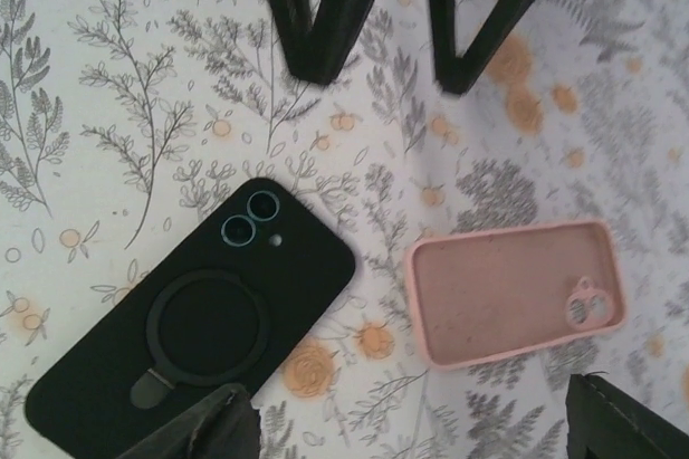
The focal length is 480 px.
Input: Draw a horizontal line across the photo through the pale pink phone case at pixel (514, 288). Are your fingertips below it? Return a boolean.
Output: True
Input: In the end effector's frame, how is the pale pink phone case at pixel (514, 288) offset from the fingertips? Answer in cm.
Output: Right 6.1 cm, down 8.7 cm and forward 18.8 cm
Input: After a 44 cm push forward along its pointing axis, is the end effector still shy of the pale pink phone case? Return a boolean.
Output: False
